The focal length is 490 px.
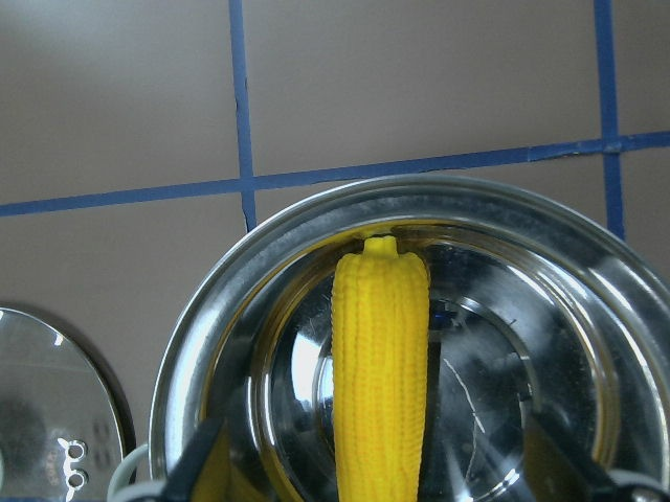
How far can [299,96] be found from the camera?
13.43 inches

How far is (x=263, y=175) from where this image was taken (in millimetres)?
347

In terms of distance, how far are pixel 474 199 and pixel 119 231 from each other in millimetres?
278

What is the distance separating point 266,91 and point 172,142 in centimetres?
8.0

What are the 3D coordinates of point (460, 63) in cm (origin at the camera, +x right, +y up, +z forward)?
(8.2, 12.5, 32.0)

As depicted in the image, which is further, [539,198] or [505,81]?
[505,81]

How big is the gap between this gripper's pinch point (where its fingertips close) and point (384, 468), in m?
0.08

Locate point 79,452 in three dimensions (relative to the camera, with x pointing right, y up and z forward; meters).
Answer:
(-0.200, -0.155, 0.375)

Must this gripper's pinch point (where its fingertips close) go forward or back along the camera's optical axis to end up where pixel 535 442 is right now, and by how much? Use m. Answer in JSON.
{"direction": "back", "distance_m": 0.023}

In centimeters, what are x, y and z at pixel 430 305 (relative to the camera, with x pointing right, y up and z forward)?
(5.6, -3.2, 29.1)

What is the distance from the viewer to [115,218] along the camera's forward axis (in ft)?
1.21

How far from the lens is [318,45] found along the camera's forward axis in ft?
1.11

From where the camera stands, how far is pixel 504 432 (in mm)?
288

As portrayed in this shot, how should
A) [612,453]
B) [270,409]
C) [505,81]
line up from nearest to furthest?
1. [612,453]
2. [270,409]
3. [505,81]

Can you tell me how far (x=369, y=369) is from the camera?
22.8 centimetres

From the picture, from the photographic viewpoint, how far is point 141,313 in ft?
1.20

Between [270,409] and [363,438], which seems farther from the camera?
[270,409]

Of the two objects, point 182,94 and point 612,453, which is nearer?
point 612,453

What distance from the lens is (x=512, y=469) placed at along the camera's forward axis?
0.937ft

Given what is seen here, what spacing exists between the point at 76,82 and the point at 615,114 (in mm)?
384

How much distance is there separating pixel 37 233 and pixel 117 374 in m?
0.13

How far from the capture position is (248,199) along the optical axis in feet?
1.14

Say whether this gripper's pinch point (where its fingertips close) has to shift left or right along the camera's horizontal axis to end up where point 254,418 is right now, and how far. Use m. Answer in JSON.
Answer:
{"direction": "left", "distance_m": 0.059}

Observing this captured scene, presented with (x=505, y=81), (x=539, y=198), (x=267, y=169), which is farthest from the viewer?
(x=267, y=169)

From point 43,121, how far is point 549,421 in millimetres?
408

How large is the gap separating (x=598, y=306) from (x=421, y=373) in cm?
8.5

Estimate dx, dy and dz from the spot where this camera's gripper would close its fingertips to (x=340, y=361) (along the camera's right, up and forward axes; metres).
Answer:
(-0.010, 0.004, 0.078)
